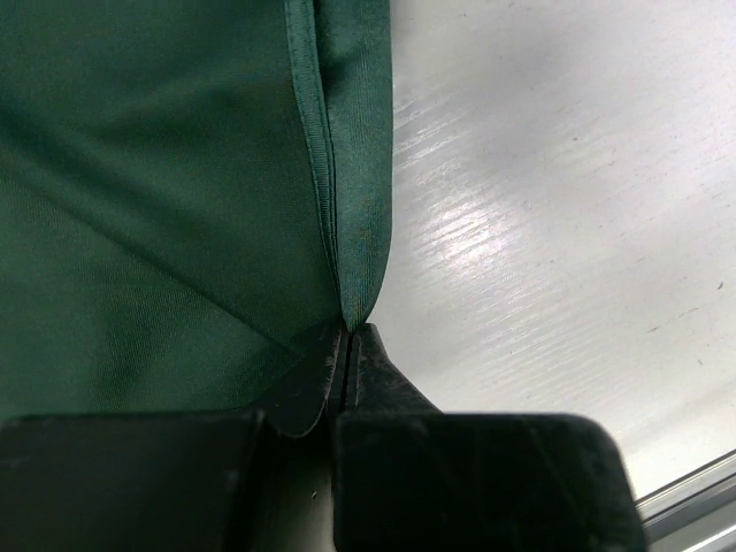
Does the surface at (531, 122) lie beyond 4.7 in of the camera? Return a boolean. true
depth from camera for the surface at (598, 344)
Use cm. approximately 17.3 cm
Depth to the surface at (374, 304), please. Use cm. approximately 15.4 cm
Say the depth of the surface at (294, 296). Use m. approximately 0.148 m
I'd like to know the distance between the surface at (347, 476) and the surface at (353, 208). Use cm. approximately 11.6 cm
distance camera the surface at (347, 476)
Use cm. approximately 3.1 cm
